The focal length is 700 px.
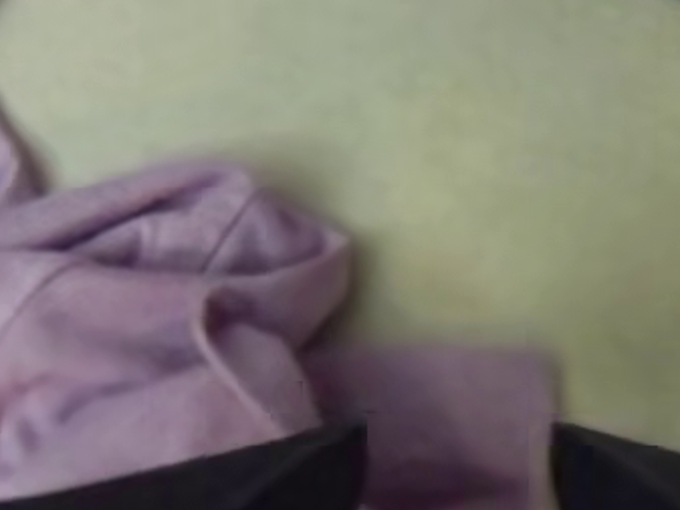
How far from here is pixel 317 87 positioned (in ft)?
0.57

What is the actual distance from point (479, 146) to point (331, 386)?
64 millimetres

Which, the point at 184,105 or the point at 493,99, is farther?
the point at 184,105

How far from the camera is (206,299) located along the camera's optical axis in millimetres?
132

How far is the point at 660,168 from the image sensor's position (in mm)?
146

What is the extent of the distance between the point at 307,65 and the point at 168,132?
4.1cm

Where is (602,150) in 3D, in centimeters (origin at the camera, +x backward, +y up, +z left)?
(-15.1, 2.5, -6.0)

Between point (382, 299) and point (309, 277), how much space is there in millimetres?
22

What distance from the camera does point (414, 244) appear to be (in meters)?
0.16

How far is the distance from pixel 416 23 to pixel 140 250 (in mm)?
89

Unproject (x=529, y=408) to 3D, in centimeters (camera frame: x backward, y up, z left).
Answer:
(-13.6, -3.2, -3.8)

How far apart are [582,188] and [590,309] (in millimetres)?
28

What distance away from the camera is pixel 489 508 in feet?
0.43

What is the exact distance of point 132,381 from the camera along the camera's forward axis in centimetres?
13.5

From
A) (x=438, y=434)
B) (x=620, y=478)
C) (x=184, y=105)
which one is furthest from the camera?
(x=184, y=105)

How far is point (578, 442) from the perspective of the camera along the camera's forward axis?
9.4 cm

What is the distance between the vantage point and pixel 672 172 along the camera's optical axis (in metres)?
0.14

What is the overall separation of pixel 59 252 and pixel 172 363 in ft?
0.12

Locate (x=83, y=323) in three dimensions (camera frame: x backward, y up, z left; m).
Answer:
(-0.137, -0.014, 0.054)

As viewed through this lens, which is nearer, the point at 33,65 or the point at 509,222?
the point at 509,222

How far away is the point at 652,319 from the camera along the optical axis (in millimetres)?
139

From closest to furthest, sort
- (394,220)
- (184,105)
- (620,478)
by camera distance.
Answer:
1. (620,478)
2. (394,220)
3. (184,105)

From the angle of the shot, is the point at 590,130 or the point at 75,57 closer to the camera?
the point at 590,130
